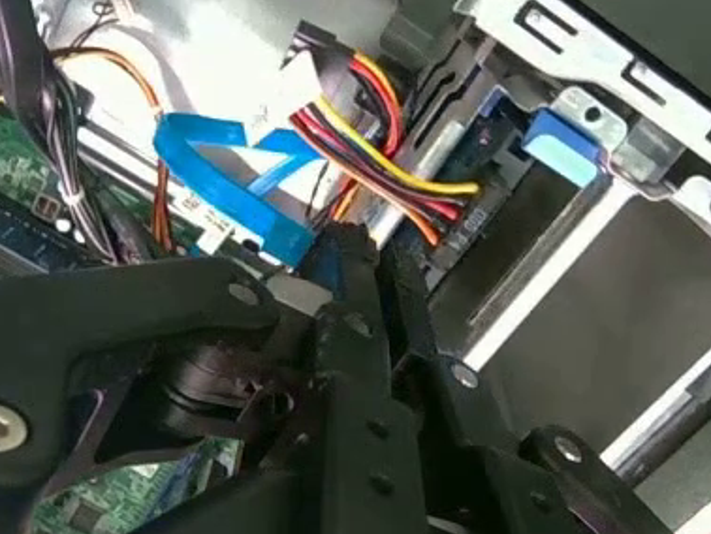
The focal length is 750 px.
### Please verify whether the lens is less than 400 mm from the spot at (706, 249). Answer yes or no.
yes

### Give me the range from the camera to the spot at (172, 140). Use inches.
7.3 in

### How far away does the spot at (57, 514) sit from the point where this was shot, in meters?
0.396 m

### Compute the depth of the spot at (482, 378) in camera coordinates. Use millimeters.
131 mm

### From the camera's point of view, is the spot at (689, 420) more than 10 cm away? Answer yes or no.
yes

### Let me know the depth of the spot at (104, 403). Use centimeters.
9.4 cm

